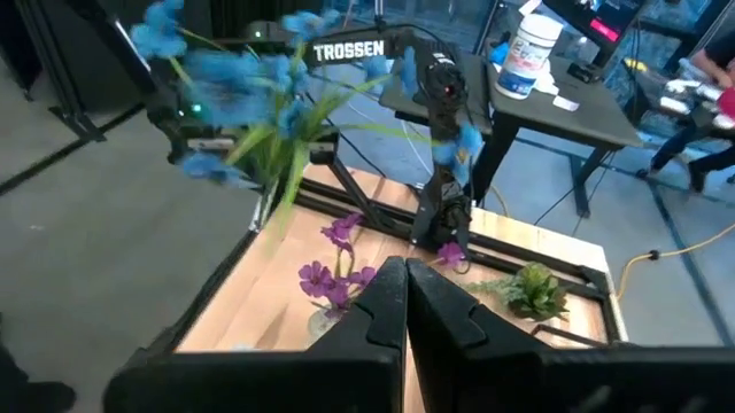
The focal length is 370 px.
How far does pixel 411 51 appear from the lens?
1.688 feet

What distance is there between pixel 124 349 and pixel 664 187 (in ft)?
11.338

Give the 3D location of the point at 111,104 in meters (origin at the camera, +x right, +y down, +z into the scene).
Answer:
(-1.617, -0.629, 2.264)

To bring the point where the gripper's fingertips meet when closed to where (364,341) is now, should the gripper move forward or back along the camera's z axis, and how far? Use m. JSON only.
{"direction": "back", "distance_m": 0.049}

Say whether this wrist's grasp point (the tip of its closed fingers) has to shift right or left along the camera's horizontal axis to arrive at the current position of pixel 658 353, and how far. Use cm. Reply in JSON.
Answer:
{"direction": "right", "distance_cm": 1.7}

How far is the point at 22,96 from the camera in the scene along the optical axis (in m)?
2.242

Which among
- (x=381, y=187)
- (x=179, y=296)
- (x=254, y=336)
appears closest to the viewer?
(x=254, y=336)

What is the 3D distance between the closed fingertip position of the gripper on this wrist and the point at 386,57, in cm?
46.0

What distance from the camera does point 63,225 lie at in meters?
1.655

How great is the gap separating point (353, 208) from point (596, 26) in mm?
823

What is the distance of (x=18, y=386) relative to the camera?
3.686ft

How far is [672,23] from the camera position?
2.945m

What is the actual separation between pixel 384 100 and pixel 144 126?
183.2 cm

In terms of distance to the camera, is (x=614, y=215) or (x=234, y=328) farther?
(x=614, y=215)

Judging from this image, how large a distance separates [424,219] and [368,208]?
0.427 ft

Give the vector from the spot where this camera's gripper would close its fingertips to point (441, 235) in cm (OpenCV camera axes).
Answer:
(12.9, 4.1, 67.1)

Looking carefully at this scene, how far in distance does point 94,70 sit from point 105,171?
63.1 centimetres

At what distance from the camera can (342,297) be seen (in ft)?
1.250

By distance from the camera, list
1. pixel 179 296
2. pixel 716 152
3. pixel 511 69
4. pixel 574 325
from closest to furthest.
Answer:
1. pixel 574 325
2. pixel 511 69
3. pixel 179 296
4. pixel 716 152

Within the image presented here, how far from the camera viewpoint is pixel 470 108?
1.125m

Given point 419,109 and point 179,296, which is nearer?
point 419,109

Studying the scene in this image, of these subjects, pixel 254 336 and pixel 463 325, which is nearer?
pixel 463 325

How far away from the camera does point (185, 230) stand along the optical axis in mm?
1753

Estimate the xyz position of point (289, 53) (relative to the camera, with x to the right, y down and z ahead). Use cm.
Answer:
(-10.4, -18.9, 45.6)

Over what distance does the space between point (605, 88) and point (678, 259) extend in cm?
151.8

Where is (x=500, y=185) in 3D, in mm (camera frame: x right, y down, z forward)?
(817, -143, 2429)

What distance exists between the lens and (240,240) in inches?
28.99
